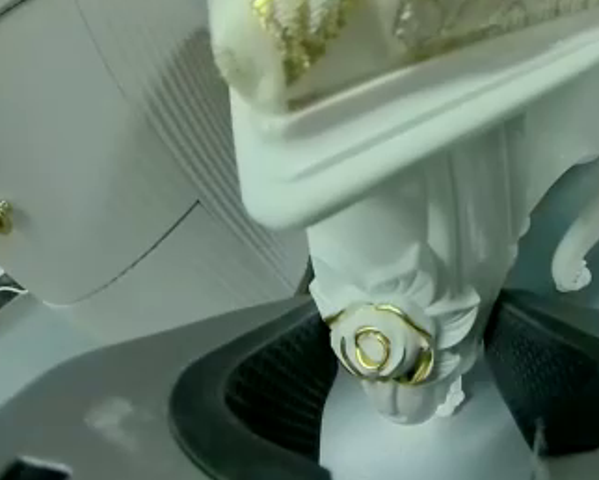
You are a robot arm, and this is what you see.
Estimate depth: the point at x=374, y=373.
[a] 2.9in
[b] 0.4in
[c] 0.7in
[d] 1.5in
a

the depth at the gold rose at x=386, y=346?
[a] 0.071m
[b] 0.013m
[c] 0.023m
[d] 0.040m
a

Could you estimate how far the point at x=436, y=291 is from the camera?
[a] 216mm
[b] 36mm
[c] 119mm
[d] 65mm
d

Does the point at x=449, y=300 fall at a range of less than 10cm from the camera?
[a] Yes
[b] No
a

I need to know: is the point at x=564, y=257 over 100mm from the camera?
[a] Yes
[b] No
a

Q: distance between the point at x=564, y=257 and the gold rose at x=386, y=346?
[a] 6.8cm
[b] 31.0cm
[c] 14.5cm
b

